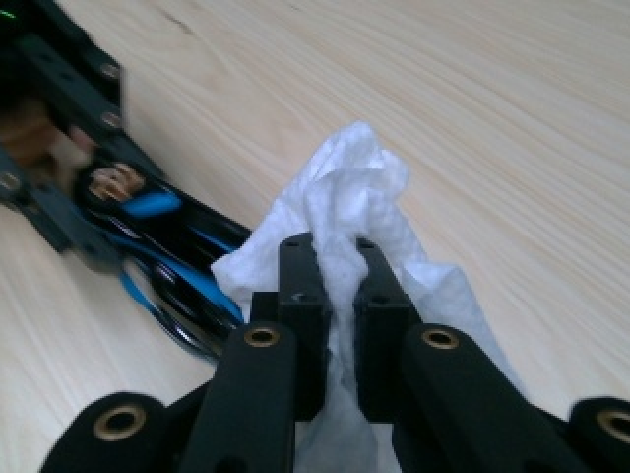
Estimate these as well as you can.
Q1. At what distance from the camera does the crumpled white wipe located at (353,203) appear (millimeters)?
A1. About 97 mm.

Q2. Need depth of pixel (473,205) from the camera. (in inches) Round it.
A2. About 9 in.

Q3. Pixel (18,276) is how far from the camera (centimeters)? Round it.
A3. About 19 cm.

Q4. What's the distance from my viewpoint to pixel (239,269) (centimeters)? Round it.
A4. About 9 cm.

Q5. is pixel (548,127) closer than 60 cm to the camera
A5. Yes.

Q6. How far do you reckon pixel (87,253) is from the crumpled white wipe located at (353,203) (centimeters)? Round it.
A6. About 10 cm.

